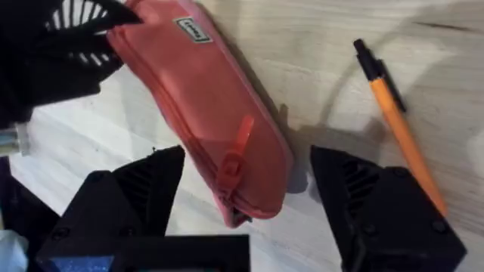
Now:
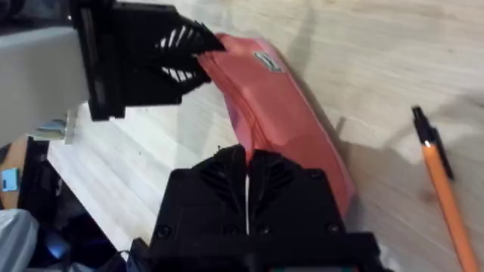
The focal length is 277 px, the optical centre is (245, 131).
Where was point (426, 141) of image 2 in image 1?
[373, 77]
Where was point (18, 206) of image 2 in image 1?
[4, 227]
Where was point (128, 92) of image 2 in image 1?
[29, 87]
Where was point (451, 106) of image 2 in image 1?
[394, 31]
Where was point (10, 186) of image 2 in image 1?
out of view
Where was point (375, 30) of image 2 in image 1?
out of view
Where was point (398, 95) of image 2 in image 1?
[337, 31]
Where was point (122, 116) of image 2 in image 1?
[30, 116]
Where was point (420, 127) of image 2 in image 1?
[365, 62]
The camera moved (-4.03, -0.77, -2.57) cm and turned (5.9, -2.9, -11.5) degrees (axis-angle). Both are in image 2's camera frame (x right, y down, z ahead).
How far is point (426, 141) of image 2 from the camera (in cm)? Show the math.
Same point in image 1: (373, 77)
Lens distortion: small
Without the rotation = (373, 77) rotated by (-5.9, 2.9, 11.5) degrees = (395, 133)
Disparity in x = 395 − 426 = -31 px
Pixels from centre = 395 − 245 = 150 px
Depth = (focal length × move right − pixels from centre × move ahead) / disparity = (277 × (-4.03) − 150 × (-2.57)) / (-31) = (-1116.31 − (-385.5)) / (-31) = -730.81 / (-31) = 23.6 cm
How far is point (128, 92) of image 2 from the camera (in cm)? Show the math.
Same point in image 1: (29, 87)
Lens distortion: small
Without the rotation = (29, 87) rotated by (-5.9, 2.9, 11.5) degrees = (64, 78)
Disparity in x = 64 − 128 = -64 px
Pixels from centre = 64 − 245 = -181 px
Depth = (focal length × move right − pixels from centre × move ahead) / disparity = (277 × (-4.03) − (-181) × (-2.57)) / (-64) = (-1116.31 − 465.17) / (-64) = -1581.48 / (-64) = 24.7 cm
